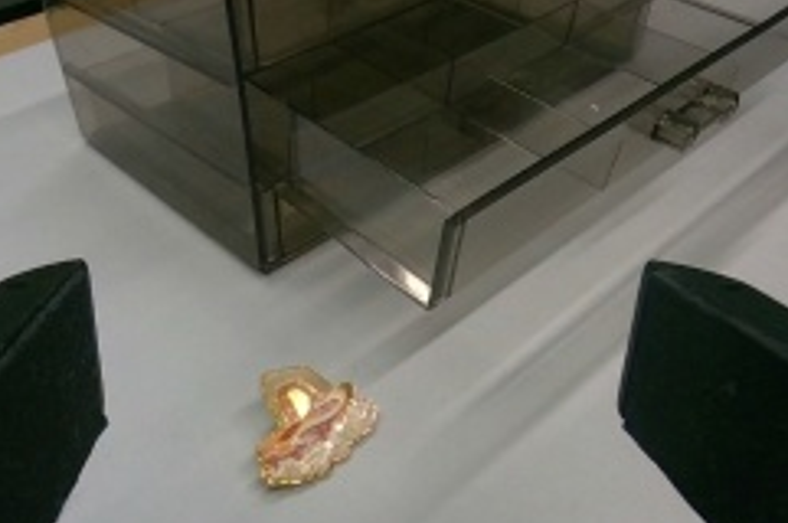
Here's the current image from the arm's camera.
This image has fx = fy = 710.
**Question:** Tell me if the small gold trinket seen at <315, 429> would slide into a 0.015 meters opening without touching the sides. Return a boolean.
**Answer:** False

